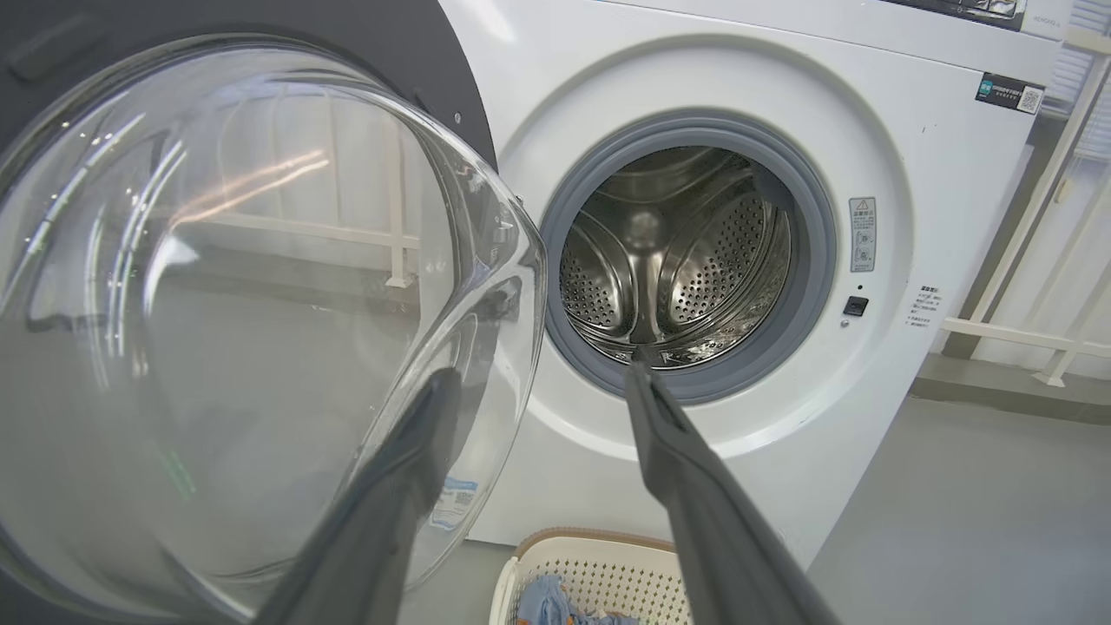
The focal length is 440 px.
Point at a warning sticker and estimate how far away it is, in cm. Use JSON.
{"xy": [862, 205], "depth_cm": 41.9}
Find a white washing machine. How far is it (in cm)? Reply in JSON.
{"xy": [854, 102], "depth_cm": 37.9}
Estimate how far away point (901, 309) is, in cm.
44.1
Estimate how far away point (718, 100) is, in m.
0.391
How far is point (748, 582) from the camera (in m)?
0.061
